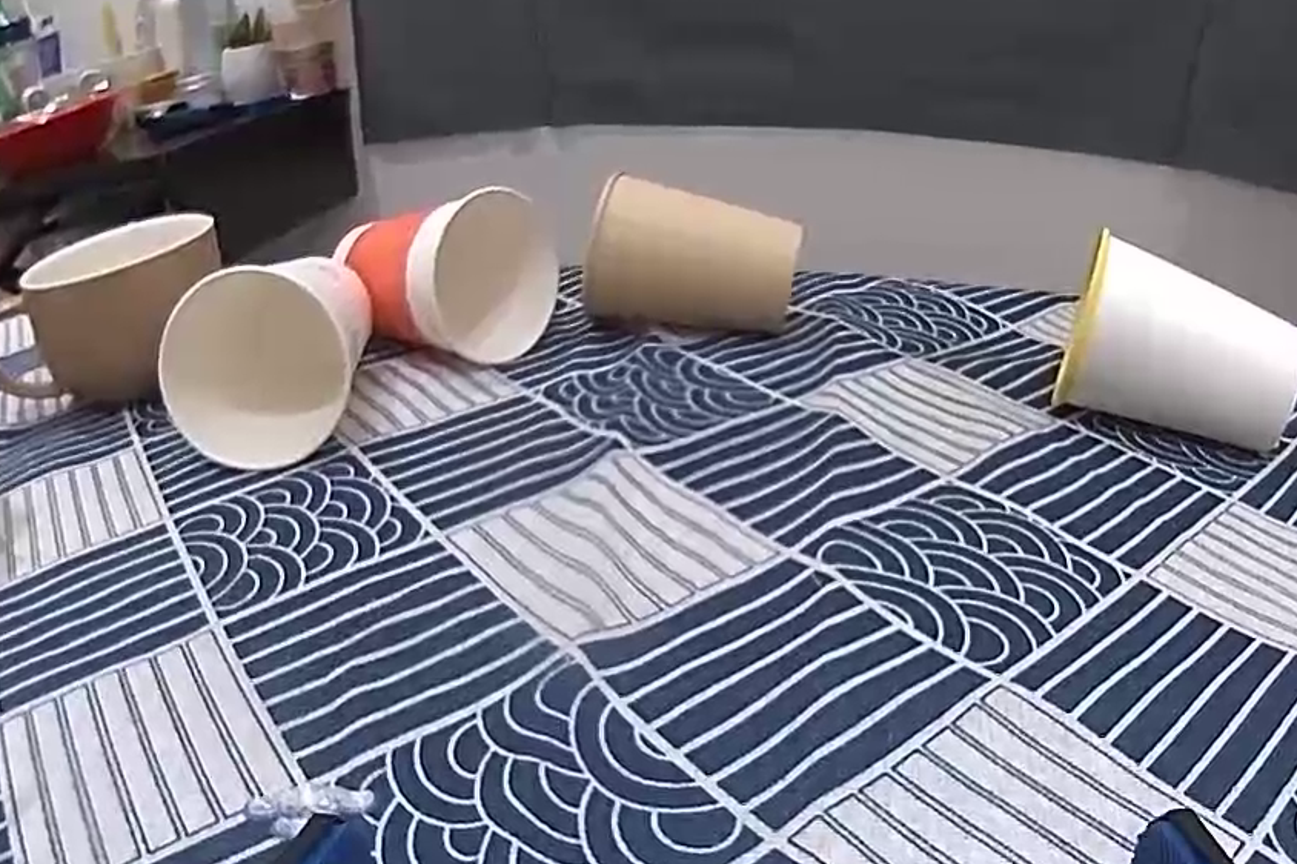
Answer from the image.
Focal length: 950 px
Does hugging the right side of the frame give more or less clearance from the brown mug than hugging the left side?
more
Stitching this image onto the right end of a panorama, would the brown mug sit nearer the stitch line than the far edge?
yes
Quick one: tapping the plain white cup located at (268, 342) to move it farther from the brown paper cup located at (669, 259). left or right side, as seen in the image?
right
If the brown paper cup located at (669, 259) got shoved away from the plain white cup located at (268, 342), would it move to the right from the camera's view?
yes
